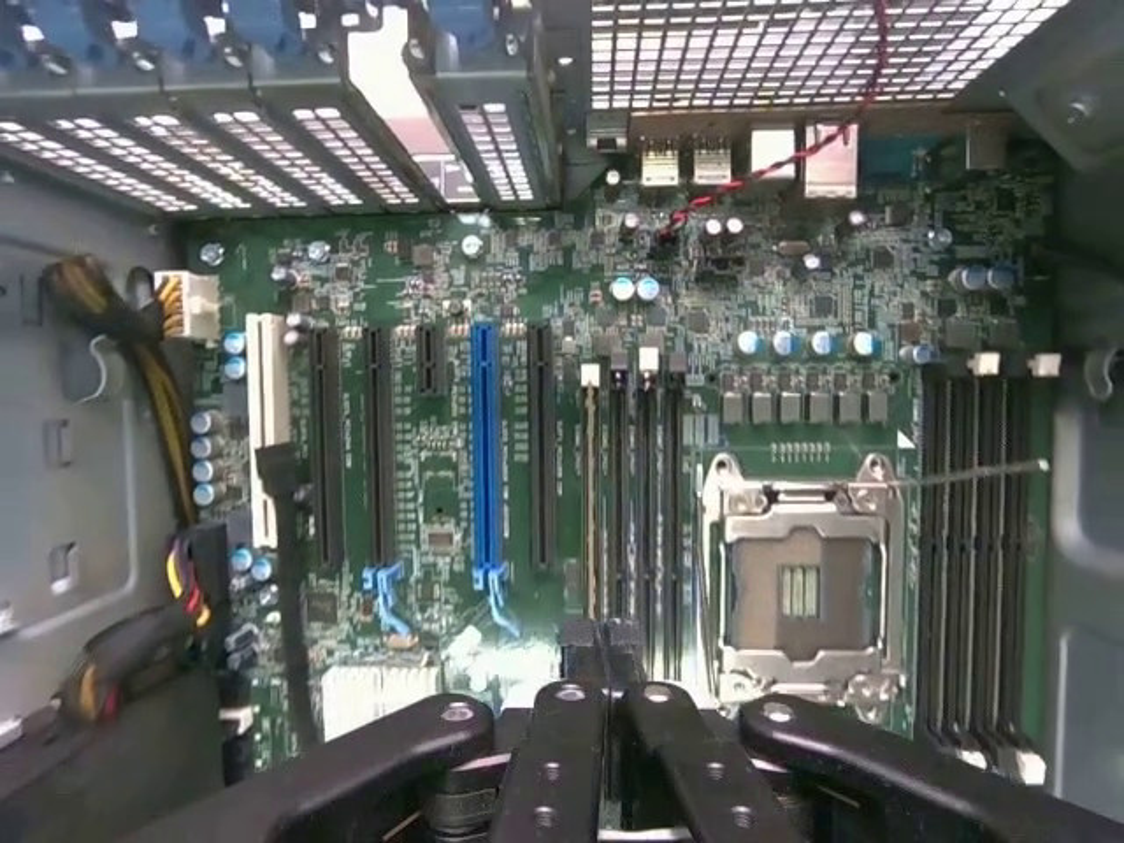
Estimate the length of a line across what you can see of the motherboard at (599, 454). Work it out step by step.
Physical size ≈ 31.5 cm
Edge pixels: (196, 468), (1049, 440)
Size in the image = sqrt((1049 - 196)^2 + (468 - 440)^2) = 853 px
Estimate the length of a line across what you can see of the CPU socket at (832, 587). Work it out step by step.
Physical size ≈ 7.3 cm
Edge pixels: (705, 587), (903, 587)
Size in the image = 903 - 705 = 198 px
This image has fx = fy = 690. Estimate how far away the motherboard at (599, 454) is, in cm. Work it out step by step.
Distance = focal length * physical size / size in the image = 690 * 31.5 / 853 = 25.5 cm
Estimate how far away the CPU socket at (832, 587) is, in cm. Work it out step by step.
Distance = focal length * physical size / size in the image = 690 * 7.3 / 198 = 25.4 cm
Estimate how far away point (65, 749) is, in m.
0.184
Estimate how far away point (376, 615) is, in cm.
26.6
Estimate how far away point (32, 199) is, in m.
0.199
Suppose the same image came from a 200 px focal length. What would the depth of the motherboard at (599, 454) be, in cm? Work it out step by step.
Distance = focal length * physical size / size in the image = 200 * 31.5 / 853 = 7.4 cm
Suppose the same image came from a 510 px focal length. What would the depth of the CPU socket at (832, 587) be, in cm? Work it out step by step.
Distance = focal length * physical size / size in the image = 510 * 7.3 / 198 = 18.8 cm
